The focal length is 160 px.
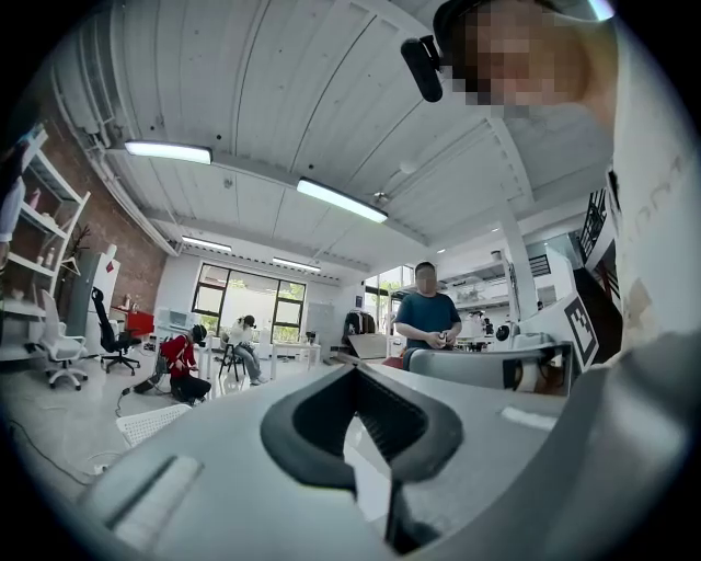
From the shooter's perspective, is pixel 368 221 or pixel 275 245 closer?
pixel 368 221

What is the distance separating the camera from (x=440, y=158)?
1427mm

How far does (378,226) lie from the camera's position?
279.6 cm

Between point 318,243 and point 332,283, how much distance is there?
8.492ft

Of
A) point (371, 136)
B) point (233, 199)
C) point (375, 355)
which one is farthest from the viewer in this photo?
point (375, 355)

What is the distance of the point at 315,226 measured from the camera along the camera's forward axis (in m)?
2.926

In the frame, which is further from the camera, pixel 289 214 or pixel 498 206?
pixel 289 214

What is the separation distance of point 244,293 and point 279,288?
1138mm

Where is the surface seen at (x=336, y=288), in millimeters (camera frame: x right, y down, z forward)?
(-618, 241, 6077)

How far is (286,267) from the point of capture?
523.9 centimetres

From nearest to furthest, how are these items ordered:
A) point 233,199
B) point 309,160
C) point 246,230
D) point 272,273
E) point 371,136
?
point 371,136 → point 309,160 → point 233,199 → point 246,230 → point 272,273

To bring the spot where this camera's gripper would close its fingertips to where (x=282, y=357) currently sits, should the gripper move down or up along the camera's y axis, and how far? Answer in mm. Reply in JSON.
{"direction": "down", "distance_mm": 2216}

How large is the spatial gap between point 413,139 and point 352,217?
1.508m

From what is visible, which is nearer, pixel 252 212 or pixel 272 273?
pixel 252 212

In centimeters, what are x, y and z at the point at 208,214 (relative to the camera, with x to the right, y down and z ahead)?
(-283.5, -133.5, 249.2)

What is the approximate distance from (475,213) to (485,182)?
643mm

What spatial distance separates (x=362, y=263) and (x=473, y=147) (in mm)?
3590

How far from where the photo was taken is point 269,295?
506.7 centimetres

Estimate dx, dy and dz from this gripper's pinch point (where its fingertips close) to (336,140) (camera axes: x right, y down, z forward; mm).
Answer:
(-179, -1503, 1275)

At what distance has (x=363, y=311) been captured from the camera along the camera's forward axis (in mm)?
6137

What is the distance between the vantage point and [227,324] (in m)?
4.209

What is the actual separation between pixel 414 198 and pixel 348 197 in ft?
3.231

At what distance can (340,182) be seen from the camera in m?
1.937

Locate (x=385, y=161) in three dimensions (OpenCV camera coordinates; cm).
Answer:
(35.1, -135.0, 159.2)

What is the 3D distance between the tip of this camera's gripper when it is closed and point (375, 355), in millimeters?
4799

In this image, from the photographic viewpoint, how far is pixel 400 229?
8.647 ft

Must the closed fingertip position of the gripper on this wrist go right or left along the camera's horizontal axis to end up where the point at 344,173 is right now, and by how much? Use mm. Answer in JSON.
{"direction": "left", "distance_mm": 118}
